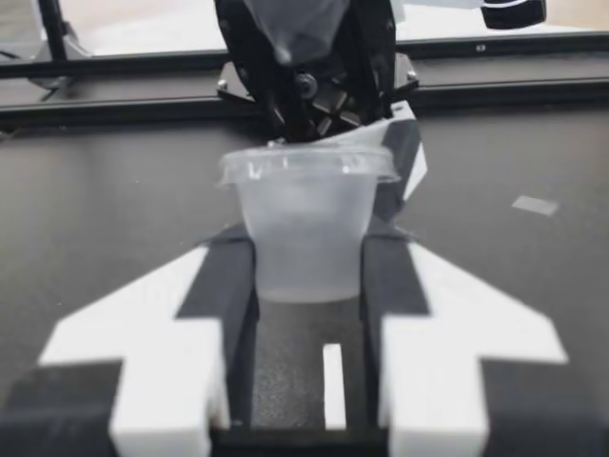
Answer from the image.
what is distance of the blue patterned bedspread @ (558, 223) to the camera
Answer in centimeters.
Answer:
not in frame
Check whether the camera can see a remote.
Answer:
nope
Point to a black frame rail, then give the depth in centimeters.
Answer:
(533, 91), 59.8 centimetres
